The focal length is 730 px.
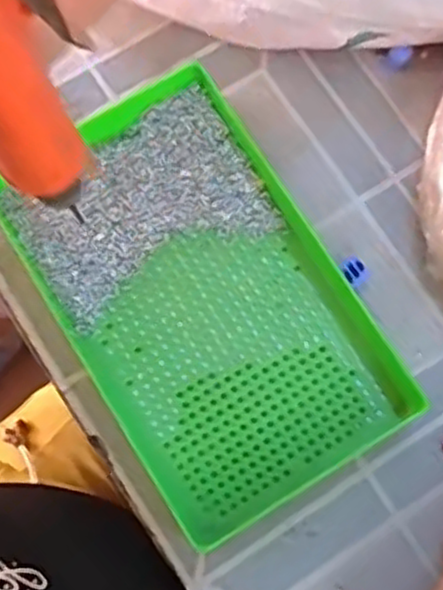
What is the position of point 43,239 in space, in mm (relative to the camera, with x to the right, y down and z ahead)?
(-102, -31, 435)

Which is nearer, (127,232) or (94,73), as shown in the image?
(127,232)

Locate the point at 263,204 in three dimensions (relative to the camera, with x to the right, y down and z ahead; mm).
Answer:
(25, -54, 444)

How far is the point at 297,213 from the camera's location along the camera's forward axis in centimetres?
43.9

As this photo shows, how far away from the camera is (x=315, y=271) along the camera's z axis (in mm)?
435

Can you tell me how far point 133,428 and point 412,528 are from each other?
0.557ft

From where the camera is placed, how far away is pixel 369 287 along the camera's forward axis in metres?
0.443

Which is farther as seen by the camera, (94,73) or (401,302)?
(94,73)

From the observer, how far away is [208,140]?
448 mm

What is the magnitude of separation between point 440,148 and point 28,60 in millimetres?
270

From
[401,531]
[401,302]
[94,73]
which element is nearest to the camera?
[401,531]

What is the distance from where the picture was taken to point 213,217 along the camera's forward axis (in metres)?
0.443

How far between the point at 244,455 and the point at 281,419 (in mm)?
29

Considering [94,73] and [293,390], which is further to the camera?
[94,73]

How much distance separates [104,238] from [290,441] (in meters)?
0.160

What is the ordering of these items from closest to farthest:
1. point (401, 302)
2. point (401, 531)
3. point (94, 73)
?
point (401, 531) → point (401, 302) → point (94, 73)

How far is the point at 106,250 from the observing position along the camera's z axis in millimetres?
436

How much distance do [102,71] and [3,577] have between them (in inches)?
13.48

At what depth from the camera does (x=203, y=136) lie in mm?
449

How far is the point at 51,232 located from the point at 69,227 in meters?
0.011

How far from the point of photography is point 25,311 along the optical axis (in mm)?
448

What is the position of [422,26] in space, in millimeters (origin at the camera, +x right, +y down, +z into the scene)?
(118, -157, 441)

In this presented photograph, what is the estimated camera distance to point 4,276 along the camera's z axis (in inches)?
17.89
